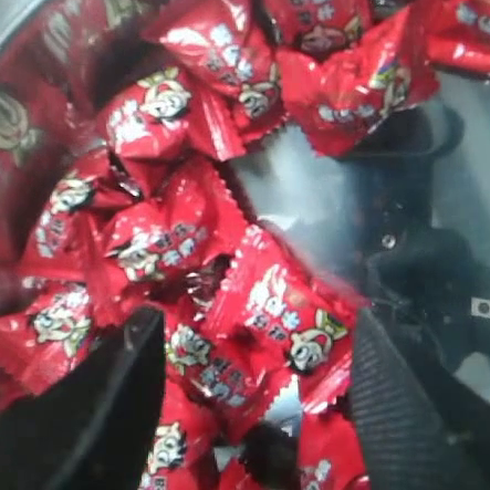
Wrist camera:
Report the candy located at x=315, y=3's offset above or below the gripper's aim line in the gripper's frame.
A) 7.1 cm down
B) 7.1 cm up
B
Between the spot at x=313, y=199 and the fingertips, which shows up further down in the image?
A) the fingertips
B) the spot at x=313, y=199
A
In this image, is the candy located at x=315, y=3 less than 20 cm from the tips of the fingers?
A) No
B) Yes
B
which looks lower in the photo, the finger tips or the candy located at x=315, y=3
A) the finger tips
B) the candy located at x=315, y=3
A
